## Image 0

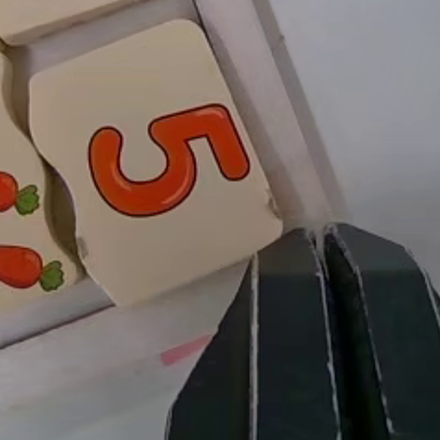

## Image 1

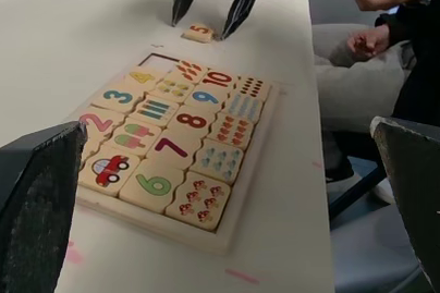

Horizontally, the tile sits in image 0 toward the left.
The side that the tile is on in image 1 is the left.
